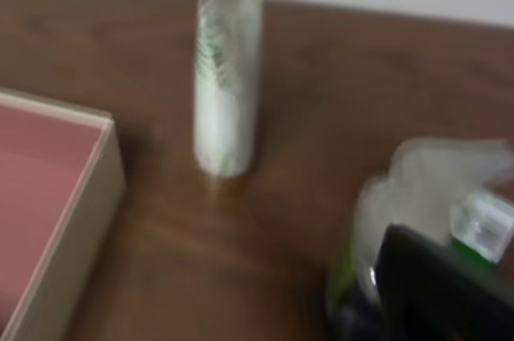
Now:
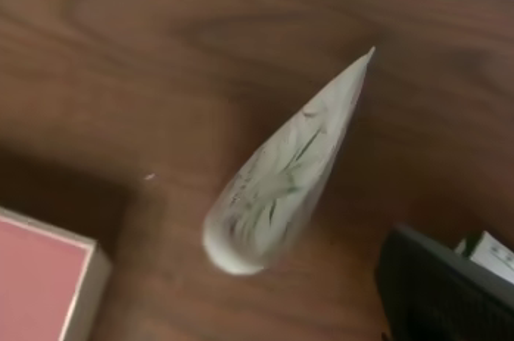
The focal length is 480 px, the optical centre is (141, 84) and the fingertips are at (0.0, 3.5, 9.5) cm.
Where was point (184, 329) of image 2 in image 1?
[181, 228]
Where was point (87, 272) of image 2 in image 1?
[101, 150]
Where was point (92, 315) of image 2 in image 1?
[109, 216]
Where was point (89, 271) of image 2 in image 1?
[103, 150]
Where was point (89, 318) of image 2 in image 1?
[107, 216]
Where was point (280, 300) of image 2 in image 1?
[257, 208]
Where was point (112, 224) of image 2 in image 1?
[129, 161]
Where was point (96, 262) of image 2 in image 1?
[112, 150]
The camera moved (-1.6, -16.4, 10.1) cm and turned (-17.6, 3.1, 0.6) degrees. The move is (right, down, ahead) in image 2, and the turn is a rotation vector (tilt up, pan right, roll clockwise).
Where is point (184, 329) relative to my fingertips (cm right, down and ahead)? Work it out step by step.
In image 1: (181, 228)
Lens distortion: small
With the camera's turn undone = (181, 228) rotated by (17.6, -3.1, -0.6) degrees = (154, 76)
Parallax in y = 76 − 329 = -253 px
Pixels from centre = 76 − 84 = -8 px
Depth = (focal length × move down − pixels from centre × move ahead) / parallax = (480 × (-16.4) − (-8) × 10.1) / (-253) = (-7872 − (-80.8)) / (-253) = -7791.2 / (-253) = 30.8 cm
Right of the camera ≈ 2.8 cm
Down from the camera ≈ 15.9 cm
Offset = (right, down, depth) − fingertips = (2.8, 15.9, 30.8) − (0.0, 3.5, 9.5) = (2.8, 12.4, 21.3) cm
Between the fingers? no
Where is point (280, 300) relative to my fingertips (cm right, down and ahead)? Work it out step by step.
In image 1: (257, 208)
Lens distortion: small
With the camera's turn undone = (257, 208) rotated by (17.6, -3.1, -0.6) degrees = (227, 56)
Parallax in y = 56 − 300 = -244 px
Pixels from centre = 56 − 84 = -28 px
Depth = (focal length × move down − pixels from centre × move ahead) / parallax = (480 × (-16.4) − (-28) × 10.1) / (-244) = (-7872 − (-282.8)) / (-244) = -7589.2 / (-244) = 31.1 cm
Right of the camera ≈ 9.1 cm
Down from the camera ≈ 14.2 cm
Offset = (right, down, depth) − fingertips = (9.1, 14.2, 31.1) − (0.0, 3.5, 9.5) = (9.1, 10.7, 21.6) cm
Between the fingers? no
